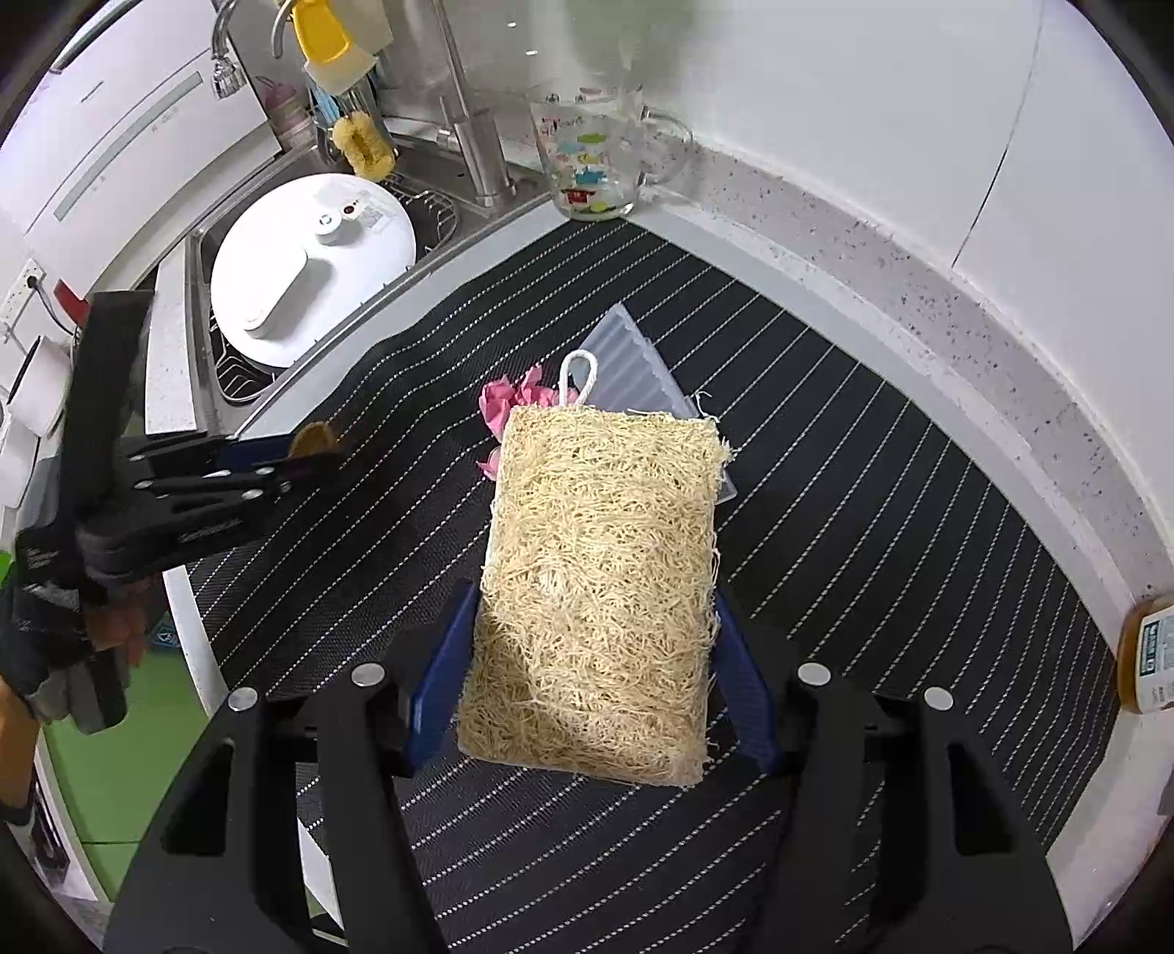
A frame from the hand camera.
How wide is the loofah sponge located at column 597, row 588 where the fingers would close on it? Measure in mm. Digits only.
59

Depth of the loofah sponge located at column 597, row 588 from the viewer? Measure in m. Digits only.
0.104

